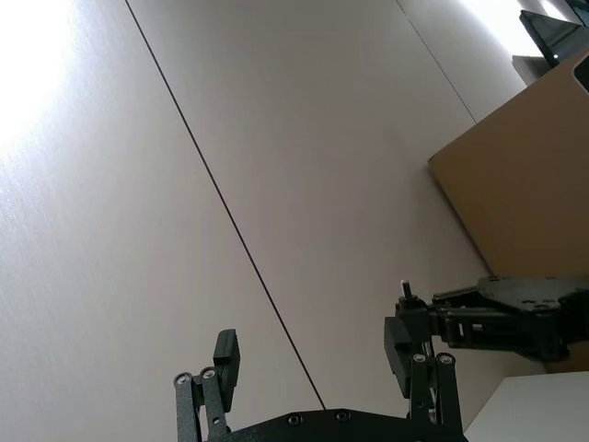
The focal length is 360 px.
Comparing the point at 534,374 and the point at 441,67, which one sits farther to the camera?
the point at 441,67

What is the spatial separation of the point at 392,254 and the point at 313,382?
31.1 cm

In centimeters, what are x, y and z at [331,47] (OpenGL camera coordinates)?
(8.9, 41.8, -89.5)

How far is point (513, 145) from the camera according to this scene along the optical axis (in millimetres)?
741

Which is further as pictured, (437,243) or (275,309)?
(437,243)

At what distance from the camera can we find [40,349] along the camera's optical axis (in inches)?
16.08

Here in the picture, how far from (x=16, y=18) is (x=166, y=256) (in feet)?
1.417

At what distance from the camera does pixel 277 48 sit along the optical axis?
2.628 ft

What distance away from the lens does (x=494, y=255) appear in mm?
839

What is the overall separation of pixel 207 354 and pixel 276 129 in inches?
16.95

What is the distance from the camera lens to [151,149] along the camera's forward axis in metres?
0.577

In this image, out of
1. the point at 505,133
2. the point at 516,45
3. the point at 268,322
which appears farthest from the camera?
the point at 516,45

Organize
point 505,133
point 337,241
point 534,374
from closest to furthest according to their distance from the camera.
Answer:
point 337,241
point 505,133
point 534,374

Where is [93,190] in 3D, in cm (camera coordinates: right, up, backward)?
(-28.7, 3.7, -51.0)

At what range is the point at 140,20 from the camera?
657 millimetres

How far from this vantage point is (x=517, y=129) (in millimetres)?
729

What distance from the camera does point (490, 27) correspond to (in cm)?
144.1

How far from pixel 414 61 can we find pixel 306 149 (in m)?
0.569

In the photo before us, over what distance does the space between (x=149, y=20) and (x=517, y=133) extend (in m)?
0.750

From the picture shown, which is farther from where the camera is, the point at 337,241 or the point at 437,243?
the point at 437,243

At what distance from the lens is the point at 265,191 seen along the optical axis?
0.651 m

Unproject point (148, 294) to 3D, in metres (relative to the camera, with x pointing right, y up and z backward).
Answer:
(-0.200, -0.106, -0.492)

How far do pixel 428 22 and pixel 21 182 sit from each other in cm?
122.8
